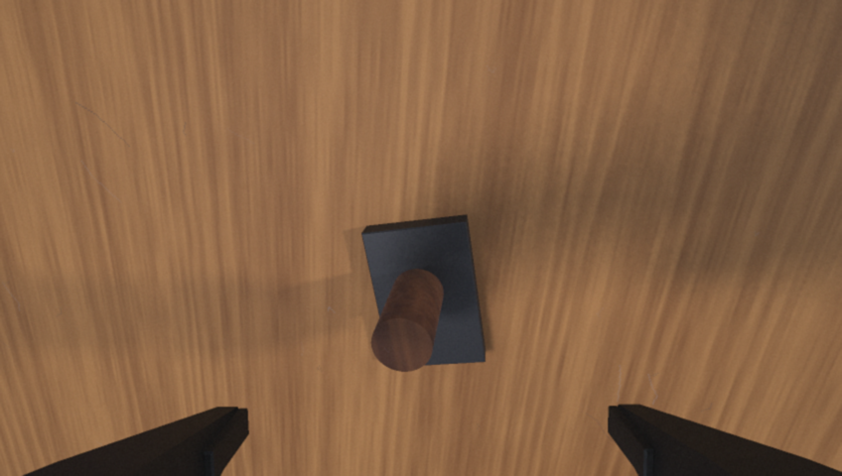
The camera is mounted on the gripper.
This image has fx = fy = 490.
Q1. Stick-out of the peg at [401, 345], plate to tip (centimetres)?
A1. Approx. 4.2 centimeters

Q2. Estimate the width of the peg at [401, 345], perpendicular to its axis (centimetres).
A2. Approx. 2.3 centimeters

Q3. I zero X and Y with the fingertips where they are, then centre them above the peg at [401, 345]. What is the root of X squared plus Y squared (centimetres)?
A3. Approx. 1.7 centimeters

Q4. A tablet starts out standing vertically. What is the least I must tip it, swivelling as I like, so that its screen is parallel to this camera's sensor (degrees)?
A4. Approx. 68°

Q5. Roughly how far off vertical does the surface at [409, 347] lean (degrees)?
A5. Approx. 90°

